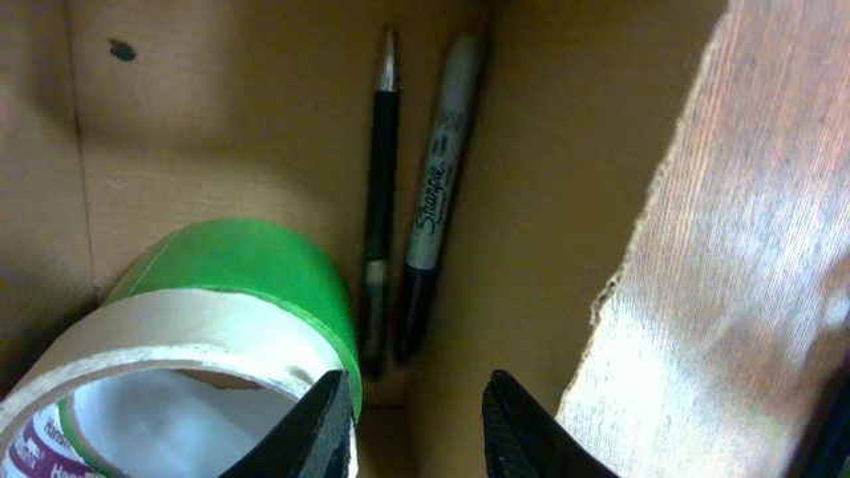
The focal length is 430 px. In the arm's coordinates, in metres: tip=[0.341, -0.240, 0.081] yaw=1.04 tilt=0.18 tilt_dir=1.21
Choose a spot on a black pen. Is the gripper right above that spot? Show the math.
Black pen: pixel (381, 173)
Where the gripper would land: (386, 236)
Gap right in the image ≈ -0.001 m
Gap up in the image ≈ 0.026 m
Image right, in the arm's axes = (cos(yaw), sin(yaw)) = (cos(1.04), sin(1.04)) = (0.506, 0.862)
Image up, in the arm's axes = (-sin(yaw), cos(yaw)) = (-0.862, 0.506)
Move = gap right × image right + gap up × image up = -0.001 × (0.506, 0.862) + 0.026 × (-0.862, 0.506) = (-0.023, 0.012) m
Target = tip + move = (0.341, -0.240) + (-0.023, 0.012) = (0.318, -0.228) m
Length of the move = √((-0.023)² + 0.012²) = 0.026 m
Lined up (within 0.02 m)? 0.026 ≥ 0.02, so no
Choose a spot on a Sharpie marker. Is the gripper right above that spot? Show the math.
Sharpie marker: pixel (436, 186)
Where the gripper would land: (386, 236)
Gap right in the image ≈ 0.019 m
Gap up in the image ≈ 0.021 m
Image right, in the arm's axes = (cos(yaw), sin(yaw)) = (cos(1.04), sin(1.04)) = (0.506, 0.862)
Image up, in the arm's axes = (-sin(yaw), cos(yaw)) = (-0.862, 0.506)
Move = gap right × image right + gap up × image up = 0.019 × (0.506, 0.862) + 0.021 × (-0.862, 0.506) = (-0.008, 0.027) m
Target = tip + move = (0.341, -0.240) + (-0.008, 0.027) = (0.333, -0.213) m
Length of the move = √((-0.008)² + 0.027²) = 0.028 m
Lined up (within 0.02 m)? 0.028 ≥ 0.02, so no
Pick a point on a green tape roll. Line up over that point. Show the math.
Green tape roll: pixel (266, 271)
Where the gripper would land: (386, 236)
Gap right in the image ≈ -0.040 m
Gap up in the image ≈ 0.007 m (as if seen from straight overhead; perspective puts the point's pixel below the landing spot)
Image right, in the arm's axes = (cos(yaw), sin(yaw)) = (cos(1.04), sin(1.04)) = (0.506, 0.862)
Image up, in the arm's axes = (-sin(yaw), cos(yaw)) = (-0.862, 0.506)
Move = gap right × image right + gap up × image up = -0.040 × (0.506, 0.862) + 0.007 × (-0.862, 0.506) = (-0.026, -0.031) m
Target = tip + move = (0.341, -0.240) + (-0.026, -0.031) = (0.315, -0.271) m
Length of the move = √((-0.026)² + (-0.031)²) = 0.040 m
Lined up before the move (within 0.02 m)? 0.040 ≥ 0.02, so no
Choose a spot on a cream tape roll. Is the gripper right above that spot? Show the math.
Cream tape roll: pixel (158, 337)
Where the gripper would land: (386, 236)
Gap right in the image ≈ -0.057 m
Gap up in the image ≈ 0.010 m (as if seen from straight overhead; perspective puts the point's pixel below the landing spot)
Image right, in the arm's axes = (cos(yaw), sin(yaw)) = (cos(1.04), sin(1.04)) = (0.506, 0.862)
Image up, in the arm's axes = (-sin(yaw), cos(yaw)) = (-0.862, 0.506)
Move = gap right × image right + gap up × image up = -0.057 × (0.506, 0.862) + 0.010 × (-0.862, 0.506) = (-0.037, -0.044) m
Target = tip + move = (0.341, -0.240) + (-0.037, -0.044) = (0.304, -0.284) m
Length of the move = √((-0.037)² + (-0.044)²) = 0.057 m
Lined up (within 0.02 m)? 0.057 ≥ 0.02, so no
